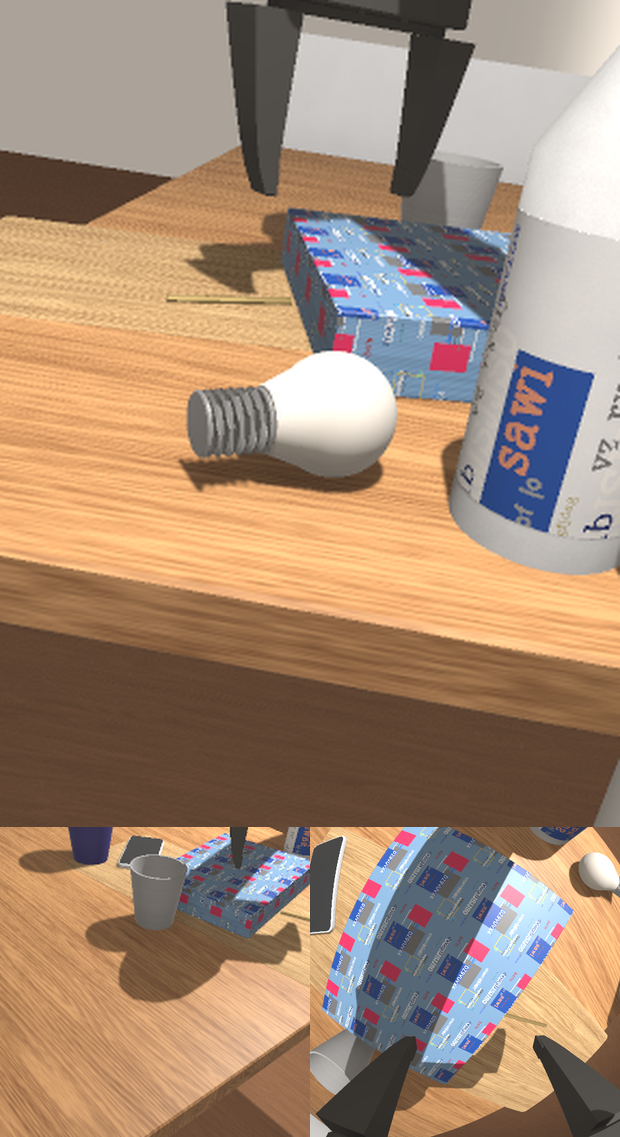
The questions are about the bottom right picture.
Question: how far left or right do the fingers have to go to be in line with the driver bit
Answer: With respect to the gripper tips, the lateral displacement of the driver bit is 6.8 cm right.

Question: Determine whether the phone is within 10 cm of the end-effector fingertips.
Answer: no

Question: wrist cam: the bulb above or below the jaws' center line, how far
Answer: In the gripper's frame, the bulb sits relative to its pointing line, up or down, at 17.1 cm up.

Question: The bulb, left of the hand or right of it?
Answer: To center on the bulb, the arm must translate right.

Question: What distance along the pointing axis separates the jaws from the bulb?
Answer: The approach depth from the fingertips to the bulb is about 2.8 cm.

